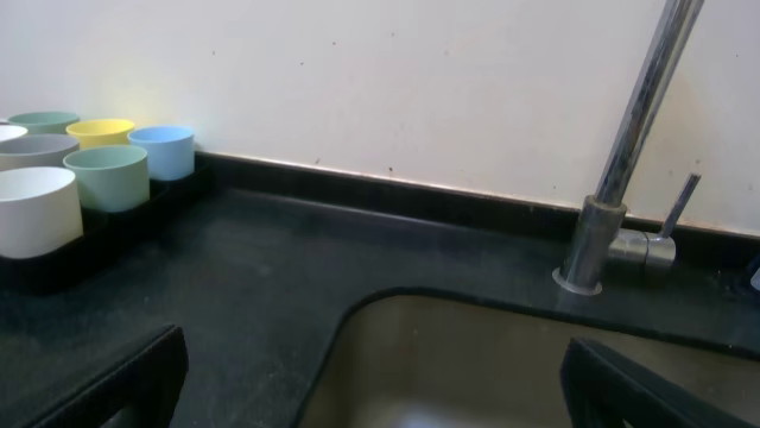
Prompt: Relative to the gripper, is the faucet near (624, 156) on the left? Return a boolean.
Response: False

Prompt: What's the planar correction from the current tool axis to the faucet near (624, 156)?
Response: 21.1 cm right / 3.9 cm down.

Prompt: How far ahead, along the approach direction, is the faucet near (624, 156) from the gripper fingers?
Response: About 25.5 cm.

